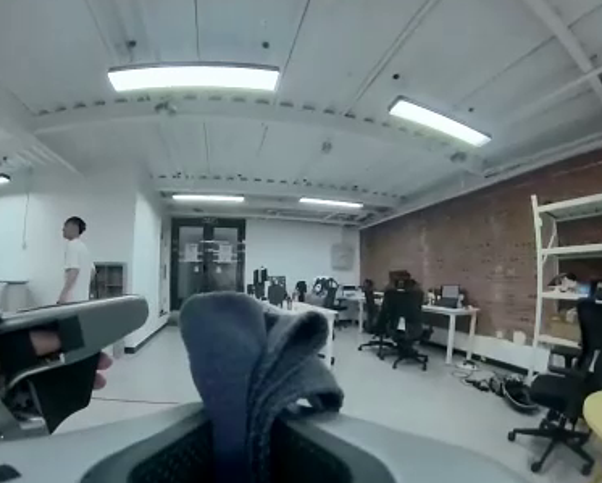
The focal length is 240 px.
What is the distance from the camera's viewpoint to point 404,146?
9.479ft

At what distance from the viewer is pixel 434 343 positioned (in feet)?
12.783

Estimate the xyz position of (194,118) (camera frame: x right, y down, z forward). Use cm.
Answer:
(-100.2, -127.1, 219.9)

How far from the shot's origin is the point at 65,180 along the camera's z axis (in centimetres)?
265.6

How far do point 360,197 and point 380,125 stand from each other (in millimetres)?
2237

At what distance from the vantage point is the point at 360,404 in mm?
1912

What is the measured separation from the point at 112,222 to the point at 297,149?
112.03 inches

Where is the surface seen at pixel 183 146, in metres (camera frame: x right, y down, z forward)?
(-1.540, -1.361, 3.011)

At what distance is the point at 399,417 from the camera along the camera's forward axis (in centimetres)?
169.1

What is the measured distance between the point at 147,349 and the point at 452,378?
13.566 ft

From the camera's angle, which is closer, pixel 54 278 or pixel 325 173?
pixel 54 278

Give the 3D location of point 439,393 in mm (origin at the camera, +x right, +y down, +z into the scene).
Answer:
(1500, 1458, 2113)

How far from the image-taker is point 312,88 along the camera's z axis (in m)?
2.249

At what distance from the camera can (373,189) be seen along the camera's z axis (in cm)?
494.7

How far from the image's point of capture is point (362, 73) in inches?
81.17

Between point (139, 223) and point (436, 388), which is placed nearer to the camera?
point (436, 388)

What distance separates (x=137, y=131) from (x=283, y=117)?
178.8 cm

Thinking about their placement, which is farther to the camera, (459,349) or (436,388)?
(459,349)

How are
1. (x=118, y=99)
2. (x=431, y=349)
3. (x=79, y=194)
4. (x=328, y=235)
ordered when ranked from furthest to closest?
(x=328, y=235)
(x=431, y=349)
(x=79, y=194)
(x=118, y=99)

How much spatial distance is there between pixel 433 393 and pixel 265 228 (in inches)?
160.69

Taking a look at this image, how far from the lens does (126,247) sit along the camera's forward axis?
9.241 ft

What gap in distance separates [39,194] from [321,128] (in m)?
4.240

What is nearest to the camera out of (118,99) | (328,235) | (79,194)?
(118,99)
